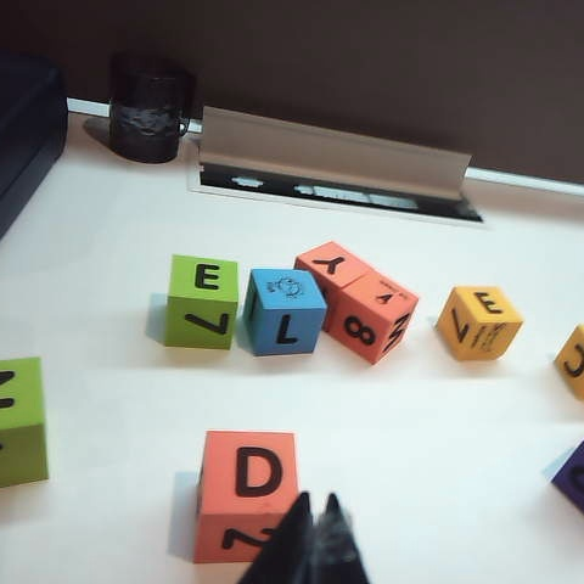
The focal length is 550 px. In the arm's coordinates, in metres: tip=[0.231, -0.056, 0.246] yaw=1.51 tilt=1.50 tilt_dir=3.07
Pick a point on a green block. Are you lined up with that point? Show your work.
Green block: pixel (4, 420)
Spot straight below the gripper: below the image
Offset right in the image ≈ -0.147 m
Offset up in the image ≈ 0.141 m
Image right, in the arm's axes = (cos(yaw), sin(yaw)) = (cos(1.51), sin(1.51)) = (0.061, 0.998)
Image up, in the arm's axes = (-sin(yaw), cos(yaw)) = (-0.998, 0.061)
Move = offset right × image right + offset up × image up = -0.147 × (0.061, 0.998) + 0.141 × (-0.998, 0.061) = (-0.150, -0.138) m
New position = tip + move = (0.231, -0.056) + (-0.150, -0.138) = (0.081, -0.194) m
Length of the move = √((-0.150)² + (-0.138)²) = 0.204 m
Lined up (within 0.02 m)? 0.204 ≥ 0.02, so no
